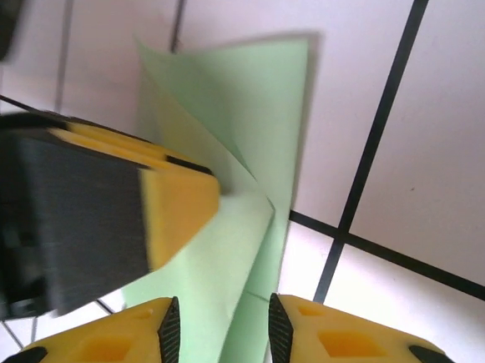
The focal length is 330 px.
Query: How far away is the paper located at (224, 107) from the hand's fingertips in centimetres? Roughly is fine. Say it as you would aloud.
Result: nine centimetres
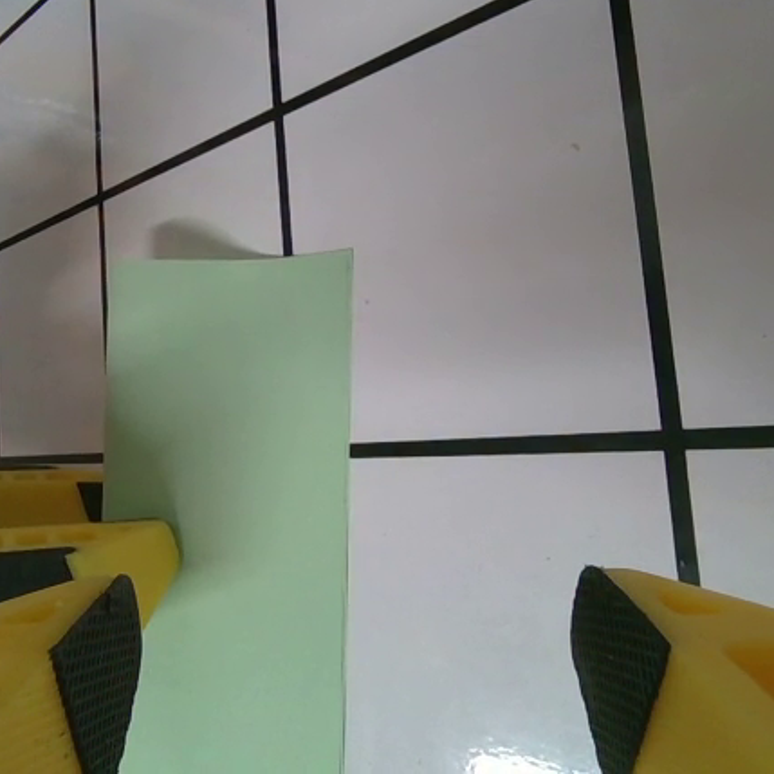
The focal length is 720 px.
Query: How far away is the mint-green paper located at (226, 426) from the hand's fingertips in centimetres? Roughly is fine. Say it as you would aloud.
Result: thirteen centimetres
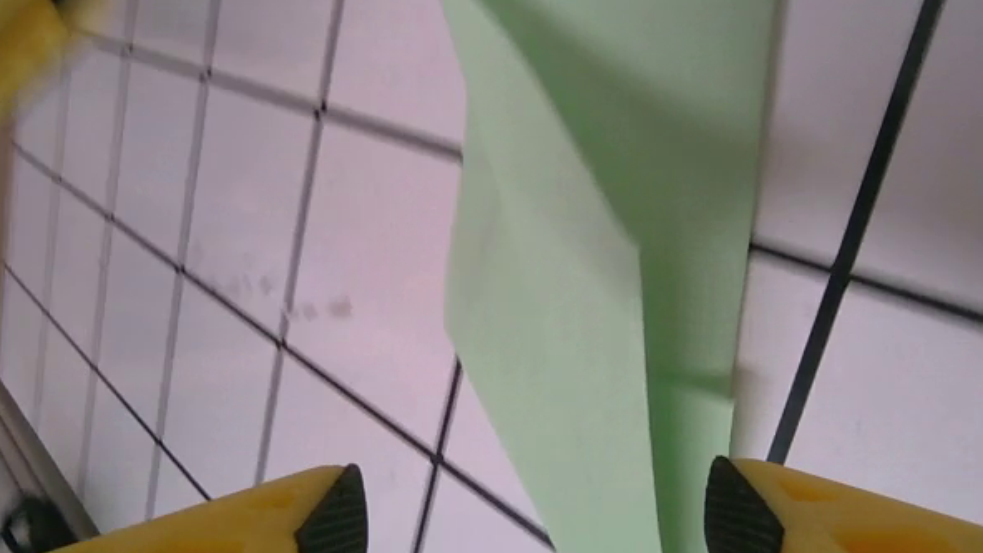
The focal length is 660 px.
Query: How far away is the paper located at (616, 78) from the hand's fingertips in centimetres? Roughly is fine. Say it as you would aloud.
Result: twelve centimetres
